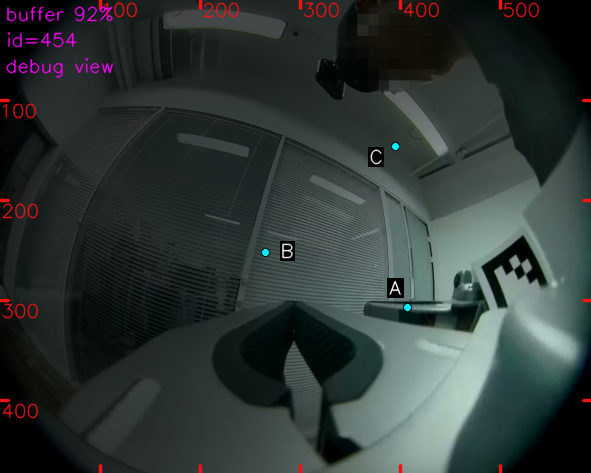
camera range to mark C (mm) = 1527
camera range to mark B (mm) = 639
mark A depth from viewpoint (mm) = 103
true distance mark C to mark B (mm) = 2231
